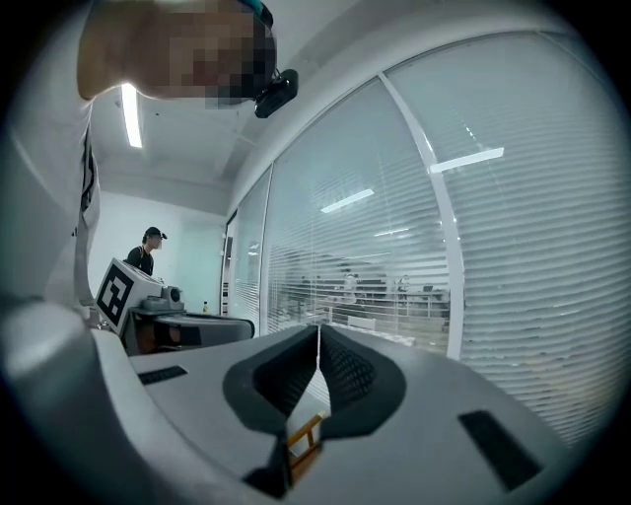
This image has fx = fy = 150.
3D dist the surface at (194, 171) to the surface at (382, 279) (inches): 135.0
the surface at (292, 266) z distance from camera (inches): 30.8
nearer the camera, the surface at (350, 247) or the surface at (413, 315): surface at (413, 315)
